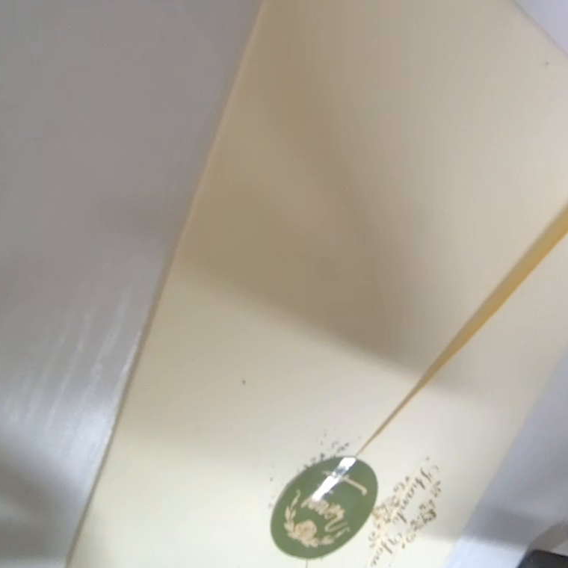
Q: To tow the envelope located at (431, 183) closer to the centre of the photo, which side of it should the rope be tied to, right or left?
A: left
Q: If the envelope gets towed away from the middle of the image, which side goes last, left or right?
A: left
